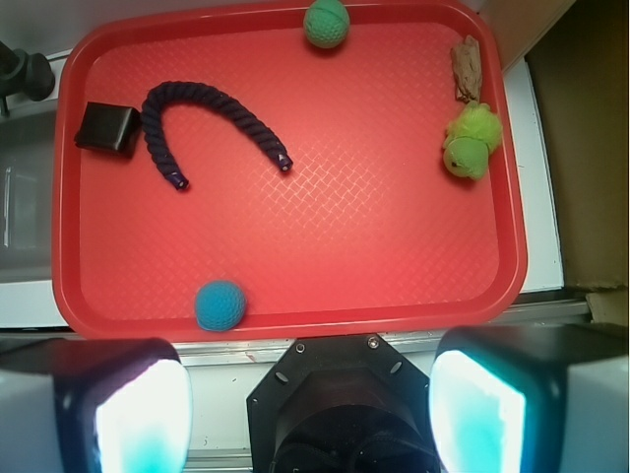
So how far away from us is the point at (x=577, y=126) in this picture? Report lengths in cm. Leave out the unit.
25.4
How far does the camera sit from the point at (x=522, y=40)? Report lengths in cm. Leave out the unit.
25.6
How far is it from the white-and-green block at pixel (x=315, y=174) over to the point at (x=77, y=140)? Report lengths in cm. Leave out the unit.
Not in the image
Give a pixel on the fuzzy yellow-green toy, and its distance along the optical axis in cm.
(x=472, y=141), 26.4 cm
